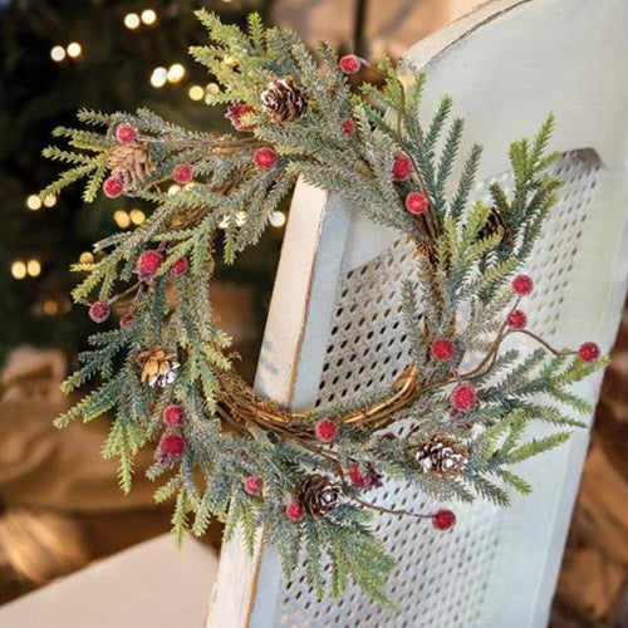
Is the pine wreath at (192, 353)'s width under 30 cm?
nope
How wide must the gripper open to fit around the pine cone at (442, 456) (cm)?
3.7 cm
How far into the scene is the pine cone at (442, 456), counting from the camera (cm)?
111.6 cm
